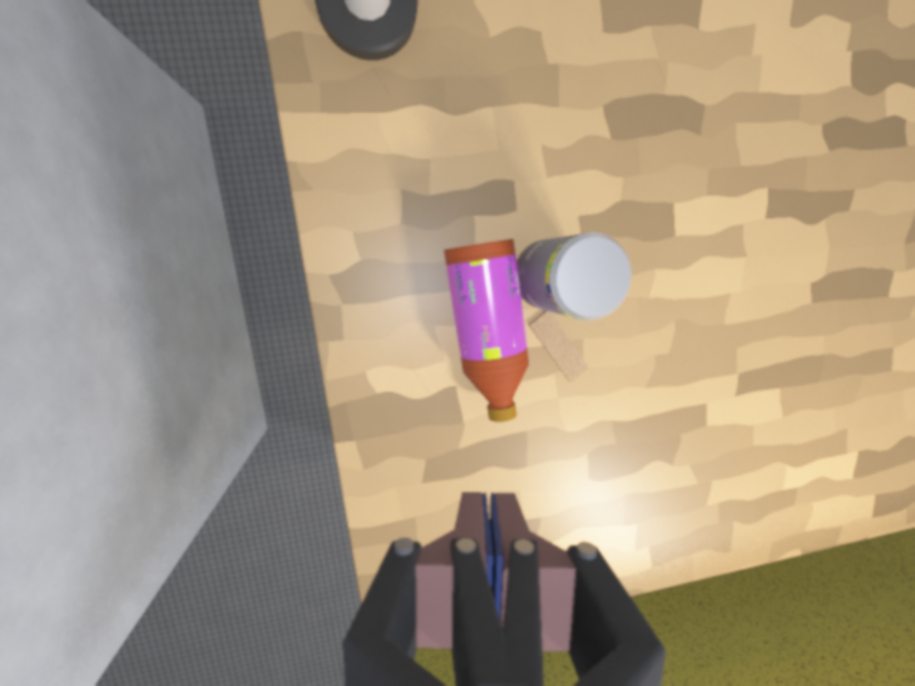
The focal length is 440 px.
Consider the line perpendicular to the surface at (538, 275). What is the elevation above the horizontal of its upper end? 0°
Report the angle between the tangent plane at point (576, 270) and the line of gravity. 90°
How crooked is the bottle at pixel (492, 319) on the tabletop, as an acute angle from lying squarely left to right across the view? 81°
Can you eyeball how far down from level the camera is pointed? 76°
